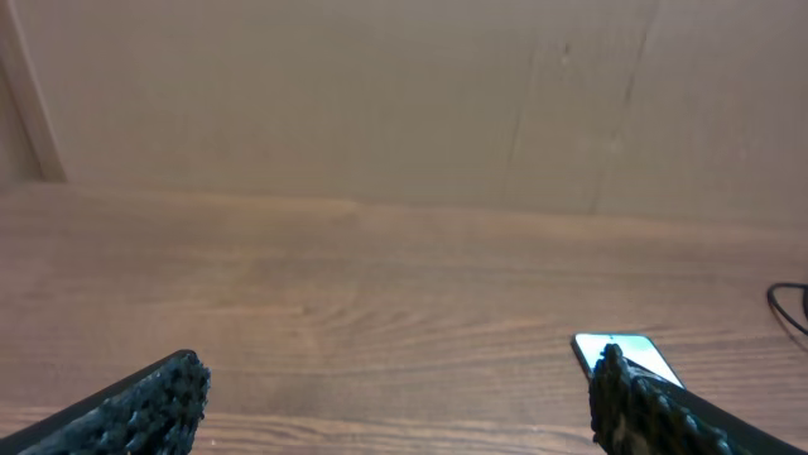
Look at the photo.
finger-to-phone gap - 363 millimeters
